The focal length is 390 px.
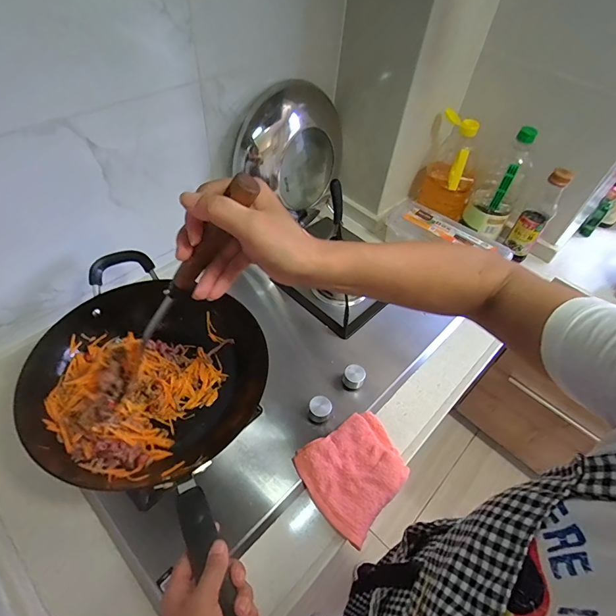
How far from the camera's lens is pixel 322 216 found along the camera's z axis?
3.196ft

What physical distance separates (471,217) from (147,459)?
79.8cm

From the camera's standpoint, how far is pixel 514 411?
1.269 m

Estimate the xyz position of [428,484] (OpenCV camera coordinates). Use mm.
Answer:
(506, 737, 1612)

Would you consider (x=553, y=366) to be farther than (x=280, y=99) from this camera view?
No

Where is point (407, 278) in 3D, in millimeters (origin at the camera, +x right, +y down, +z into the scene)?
(89, -27, 344)

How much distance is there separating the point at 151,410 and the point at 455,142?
32.64 inches

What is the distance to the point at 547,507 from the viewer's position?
25.8 cm

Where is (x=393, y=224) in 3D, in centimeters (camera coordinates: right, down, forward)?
(20.0, -19.7, 90.1)

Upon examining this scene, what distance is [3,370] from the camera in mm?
616

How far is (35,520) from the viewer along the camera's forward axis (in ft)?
1.697

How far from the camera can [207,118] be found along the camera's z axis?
2.188 ft

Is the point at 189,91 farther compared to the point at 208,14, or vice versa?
the point at 208,14

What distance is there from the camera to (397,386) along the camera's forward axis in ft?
2.294

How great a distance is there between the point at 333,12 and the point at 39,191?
2.091 feet

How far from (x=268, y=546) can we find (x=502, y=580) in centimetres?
37.5

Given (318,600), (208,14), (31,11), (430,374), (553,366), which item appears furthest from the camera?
(318,600)

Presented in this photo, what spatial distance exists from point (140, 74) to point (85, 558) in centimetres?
66.7

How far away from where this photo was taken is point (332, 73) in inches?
33.64

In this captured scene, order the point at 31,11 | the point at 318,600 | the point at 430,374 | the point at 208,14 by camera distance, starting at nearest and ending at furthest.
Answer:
the point at 31,11 < the point at 430,374 < the point at 208,14 < the point at 318,600

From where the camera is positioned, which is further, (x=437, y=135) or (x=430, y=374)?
(x=437, y=135)

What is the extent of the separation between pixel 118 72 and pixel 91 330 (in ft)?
1.228

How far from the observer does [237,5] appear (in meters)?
0.819
